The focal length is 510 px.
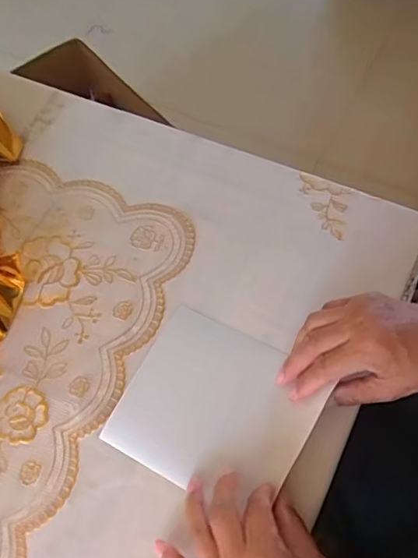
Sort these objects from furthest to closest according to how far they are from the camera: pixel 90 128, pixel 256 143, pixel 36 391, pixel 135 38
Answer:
pixel 135 38
pixel 256 143
pixel 90 128
pixel 36 391

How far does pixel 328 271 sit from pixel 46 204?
0.952 ft

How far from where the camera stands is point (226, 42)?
1.725 meters

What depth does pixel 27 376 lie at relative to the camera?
428 mm

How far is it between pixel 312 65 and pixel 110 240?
1.456 metres

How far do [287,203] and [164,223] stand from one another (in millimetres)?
123

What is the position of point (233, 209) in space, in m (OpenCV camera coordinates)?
(0.024, -0.069, 0.514)

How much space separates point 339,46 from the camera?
1668mm

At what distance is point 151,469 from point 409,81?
65.35 inches

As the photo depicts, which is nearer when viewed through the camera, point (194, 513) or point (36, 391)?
point (194, 513)

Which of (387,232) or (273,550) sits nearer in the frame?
(273,550)

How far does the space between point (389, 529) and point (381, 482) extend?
1.49 inches

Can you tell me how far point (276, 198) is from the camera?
0.516 metres

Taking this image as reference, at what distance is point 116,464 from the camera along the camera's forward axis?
38.8cm

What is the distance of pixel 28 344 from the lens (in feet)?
1.456

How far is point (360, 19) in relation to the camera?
5.251 feet

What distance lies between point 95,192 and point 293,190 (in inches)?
7.93

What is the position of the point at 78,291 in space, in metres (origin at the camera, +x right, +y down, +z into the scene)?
(-0.123, 0.012, 0.470)

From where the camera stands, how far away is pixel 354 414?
0.384 metres

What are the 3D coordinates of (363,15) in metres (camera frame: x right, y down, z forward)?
(0.456, -0.778, 1.590)

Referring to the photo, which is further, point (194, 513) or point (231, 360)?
point (231, 360)

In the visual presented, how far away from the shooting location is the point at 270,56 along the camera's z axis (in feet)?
5.698

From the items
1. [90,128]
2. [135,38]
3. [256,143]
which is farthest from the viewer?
[135,38]
